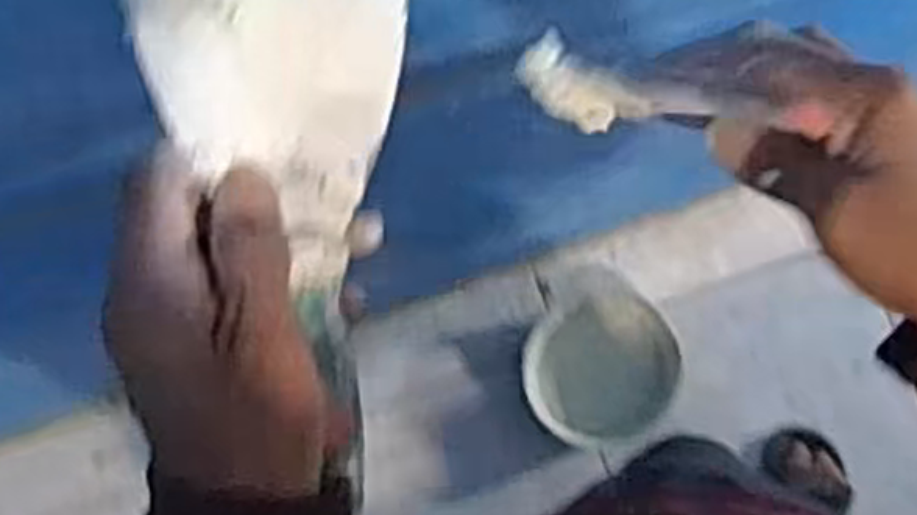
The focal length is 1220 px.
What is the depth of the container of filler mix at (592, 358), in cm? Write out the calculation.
Edge pixels: (598, 265), (598, 451)
True size ~ 22.3 cm
Size in pixels = 451 - 265 = 186 px
Depth = focal length * true size / size in pixels = 1220 * 22.3 / 186 = 146.3 cm
